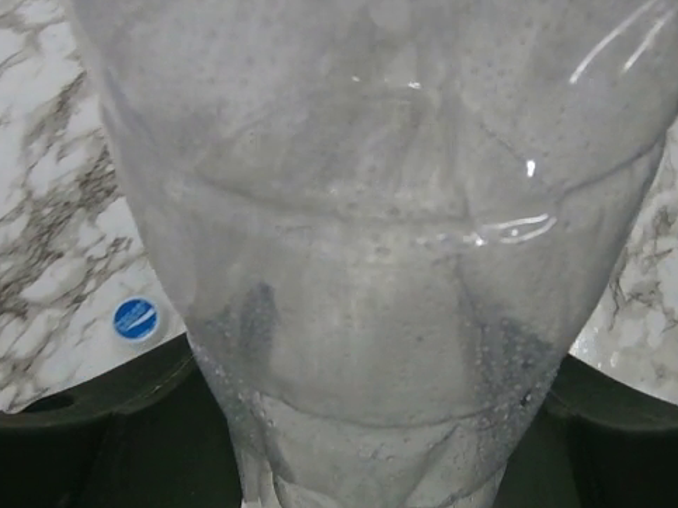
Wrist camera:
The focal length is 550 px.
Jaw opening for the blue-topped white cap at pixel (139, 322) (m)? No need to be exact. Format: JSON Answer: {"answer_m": 0.03}
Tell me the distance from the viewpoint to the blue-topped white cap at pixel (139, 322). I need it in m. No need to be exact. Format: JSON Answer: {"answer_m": 0.32}
